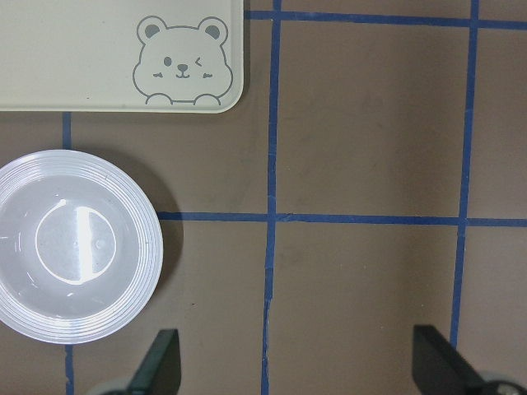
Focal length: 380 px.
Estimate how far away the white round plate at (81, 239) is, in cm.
44.6
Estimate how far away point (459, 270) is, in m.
0.483
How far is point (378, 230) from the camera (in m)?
0.475
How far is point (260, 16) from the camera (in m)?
0.447
